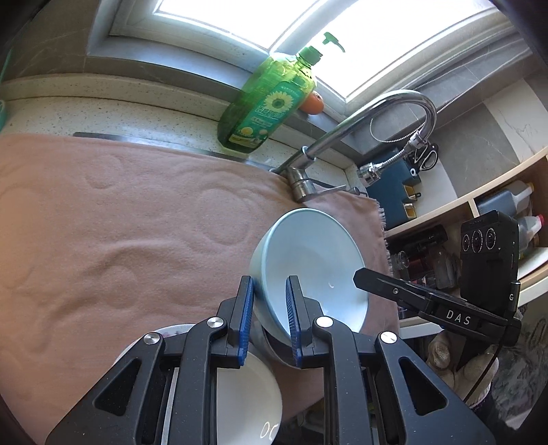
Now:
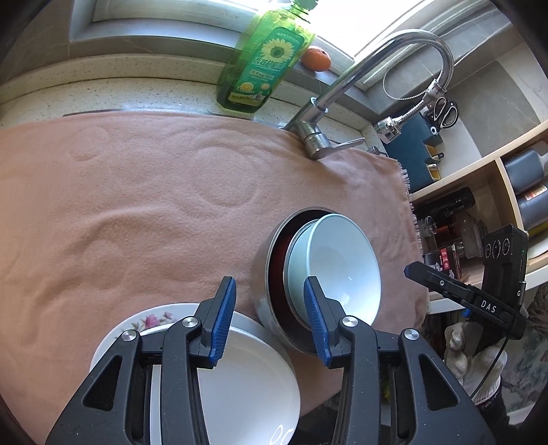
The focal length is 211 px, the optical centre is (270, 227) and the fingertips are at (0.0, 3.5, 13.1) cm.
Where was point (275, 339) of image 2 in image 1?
[262, 354]
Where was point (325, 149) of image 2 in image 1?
[311, 195]
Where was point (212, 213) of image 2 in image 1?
[213, 249]
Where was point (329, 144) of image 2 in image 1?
[315, 190]
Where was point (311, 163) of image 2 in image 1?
[297, 206]
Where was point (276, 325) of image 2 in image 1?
[265, 341]
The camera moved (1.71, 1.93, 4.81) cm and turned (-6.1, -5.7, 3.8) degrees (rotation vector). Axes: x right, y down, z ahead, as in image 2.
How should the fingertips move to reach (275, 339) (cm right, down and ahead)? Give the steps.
Same point in image 1: (262, 354)
Lens distortion: large, but it has little effect on this depth
Corrected for the turn = (262, 354) rotated by (6.1, 5.7, -3.8) degrees = (290, 325)
Parallax in x = 290 - 275 = 15 px
Pixels from centre = 290 - 270 = 20 px
Depth = (focal length × move right - pixels from centre × move ahead) / parallax = (211 × 1.71 - 20 × 4.81) / 15 = (360.81 - 96.2) / 15 = 264.61 / 15 = 17.6 cm
Right of the camera ≈ 0.5 cm
Down from the camera ≈ 10.4 cm
From the fingertips = (right, down, depth) - fingertips = (0.5, 10.4, 17.6) - (0.0, 3.5, 13.1) = (0.5, 6.9, 4.5) cm
Between the fingers? no
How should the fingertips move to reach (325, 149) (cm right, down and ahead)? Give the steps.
Same point in image 1: (311, 195)
Lens distortion: too large to triangulate
Depth by eye ≈ 30.9 cm
Right of the camera ≈ 8.7 cm
Down from the camera ≈ -12.2 cm
From the fingertips = (right, down, depth) - fingertips = (8.7, -12.2, 30.9) - (0.0, 3.5, 13.1) = (8.7, -15.7, 17.8) cm
Between the fingers? no
